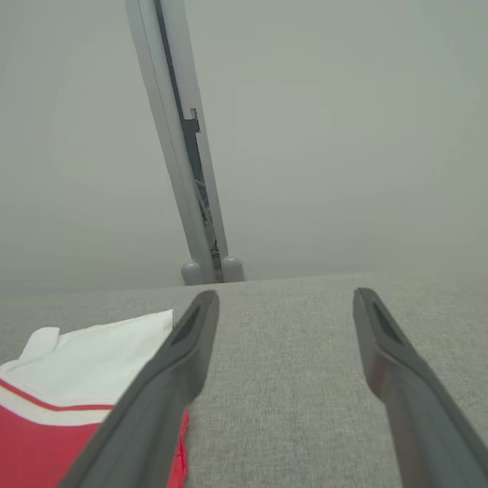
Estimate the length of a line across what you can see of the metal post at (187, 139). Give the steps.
Physical size ≈ 7.5 cm
Endpoints: (160, 145), (207, 135)
Size in pixels = √((207 - 160)² + (145 - 135)²) = 48 px
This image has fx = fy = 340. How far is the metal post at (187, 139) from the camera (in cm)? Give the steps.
Distance from the camera = focal length × physical size / size in pixels = 340 × 7.5 / 48 = 53.1 cm
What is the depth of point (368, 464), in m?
0.179
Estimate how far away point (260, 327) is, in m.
0.281
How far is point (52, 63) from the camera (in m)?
0.454
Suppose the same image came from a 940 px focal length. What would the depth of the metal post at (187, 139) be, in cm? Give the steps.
Distance from the camera = focal length × physical size / size in pixels = 940 × 7.5 / 48 = 146.9 cm
